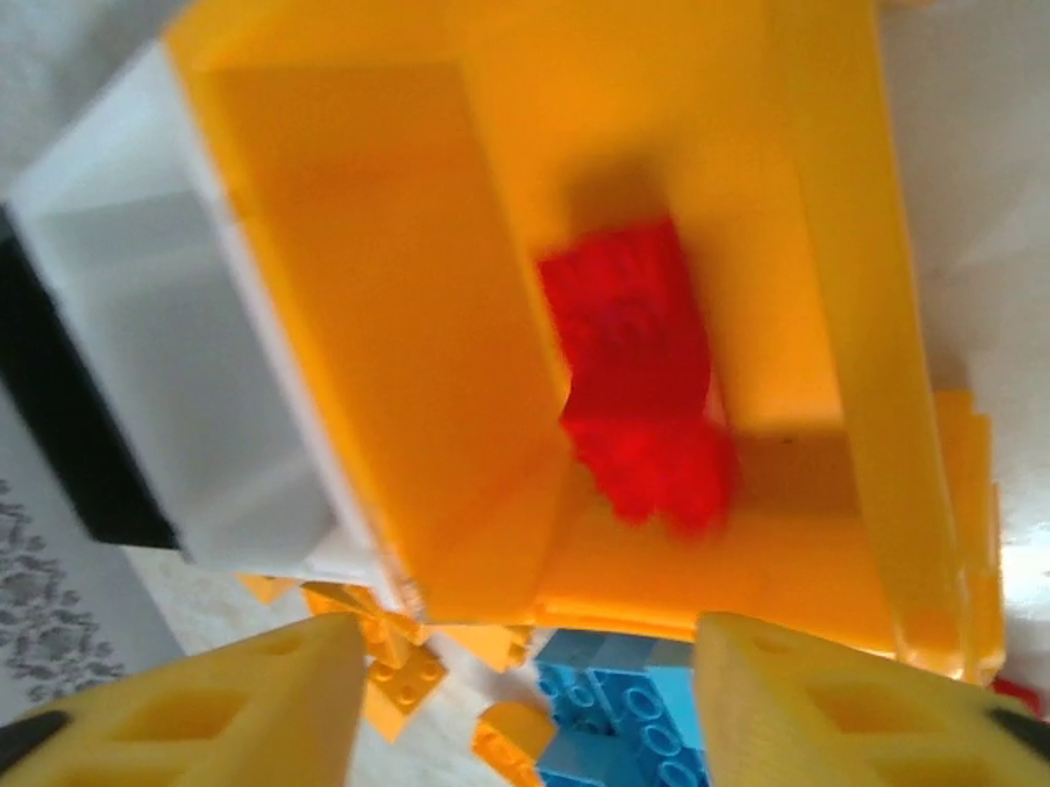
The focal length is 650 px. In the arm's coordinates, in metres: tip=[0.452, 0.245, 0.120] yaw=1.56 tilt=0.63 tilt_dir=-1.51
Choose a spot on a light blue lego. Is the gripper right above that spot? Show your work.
Light blue lego: at (578, 758)
Spot straight below the gripper: (708, 442)
Gap right in the image ≈ -0.029 m
Gap up in the image ≈ -0.145 m
Image right, in the arm's axes = (cos(yaw), sin(yaw)) = (cos(1.56), sin(1.56)) = (0.011, 1.000)
Image up, in the arm's axes = (-sin(yaw), cos(yaw)) = (-1.000, 0.011)
Move = gap right * image right + gap up * image up = -0.029 * (0.011, 1.000) + (-0.145) * (-1.000, 0.011) = (0.145, -0.031) m
Target = tip + move = (0.452, 0.245) + (0.145, -0.031) = (0.597, 0.214) m
Length of the move = sqrt(0.145^2 + (-0.031)^2) = 0.148 m
Lined up (within 0.02 m)? 0.148 >= 0.02, so no
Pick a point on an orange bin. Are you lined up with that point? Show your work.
Orange bin: at (410, 148)
Spot straight below the gripper: (708, 442)
Gap right in the image ≈ -0.091 m
Gap up in the image ≈ 0.054 m
Image right, in the arm's axes = (cos(yaw), sin(yaw)) = (cos(1.56), sin(1.56)) = (0.011, 1.000)
Image up, in the arm's axes = (-sin(yaw), cos(yaw)) = (-1.000, 0.011)
Move = gap right * image right + gap up * image up = -0.091 * (0.011, 1.000) + 0.054 * (-1.000, 0.011) = (-0.055, -0.090) m
Target = tip + move = (0.452, 0.245) + (-0.055, -0.090) = (0.397, 0.155) m
Length of the move = sqrt((-0.055)^2 + (-0.090)^2) = 0.105 m
Lined up (within 0.02 m)? 0.105 >= 0.02, so no
